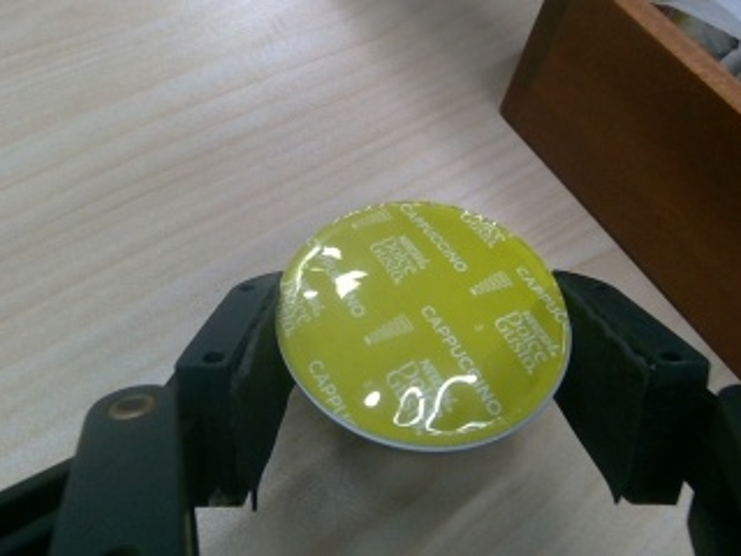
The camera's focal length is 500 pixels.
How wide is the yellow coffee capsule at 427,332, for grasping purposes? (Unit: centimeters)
Maybe 5.0 cm.
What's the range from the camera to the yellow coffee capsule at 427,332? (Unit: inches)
The depth is 3.3 in.
